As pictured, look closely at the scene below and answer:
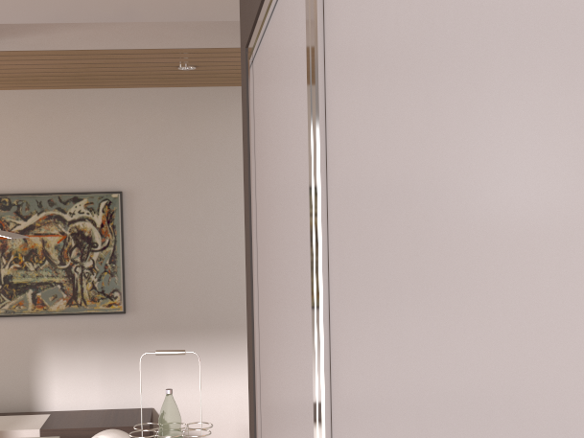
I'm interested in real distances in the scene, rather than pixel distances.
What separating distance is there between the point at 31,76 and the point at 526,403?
5055 millimetres

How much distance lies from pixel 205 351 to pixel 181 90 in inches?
67.7

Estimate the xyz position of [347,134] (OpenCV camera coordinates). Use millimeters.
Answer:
(33, -50, 518)

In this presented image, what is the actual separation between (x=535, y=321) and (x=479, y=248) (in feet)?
0.16

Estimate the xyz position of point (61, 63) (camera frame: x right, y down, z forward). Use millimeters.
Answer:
(-1259, -850, 4620)

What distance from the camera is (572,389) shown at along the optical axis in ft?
0.73

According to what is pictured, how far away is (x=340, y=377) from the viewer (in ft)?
1.82

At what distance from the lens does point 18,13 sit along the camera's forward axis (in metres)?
2.58

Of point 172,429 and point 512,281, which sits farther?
point 172,429

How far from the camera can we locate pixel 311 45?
613 millimetres

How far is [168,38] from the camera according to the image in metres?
2.87

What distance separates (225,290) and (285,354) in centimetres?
475

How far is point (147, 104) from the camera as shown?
18.1ft

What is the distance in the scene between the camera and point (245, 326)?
220 inches

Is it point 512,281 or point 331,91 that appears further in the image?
point 331,91

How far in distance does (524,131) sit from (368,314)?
228 millimetres

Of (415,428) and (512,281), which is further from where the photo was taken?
(415,428)

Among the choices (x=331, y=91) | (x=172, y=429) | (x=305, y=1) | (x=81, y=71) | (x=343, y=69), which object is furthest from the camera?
(x=81, y=71)

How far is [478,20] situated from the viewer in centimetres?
29

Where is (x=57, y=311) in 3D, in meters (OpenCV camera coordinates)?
(-1.53, 0.61, 5.43)

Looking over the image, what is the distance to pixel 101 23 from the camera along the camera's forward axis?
2.62 metres

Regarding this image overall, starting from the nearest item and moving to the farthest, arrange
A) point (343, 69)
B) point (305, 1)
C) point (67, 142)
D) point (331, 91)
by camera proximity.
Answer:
1. point (343, 69)
2. point (331, 91)
3. point (305, 1)
4. point (67, 142)

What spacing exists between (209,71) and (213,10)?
7.85ft
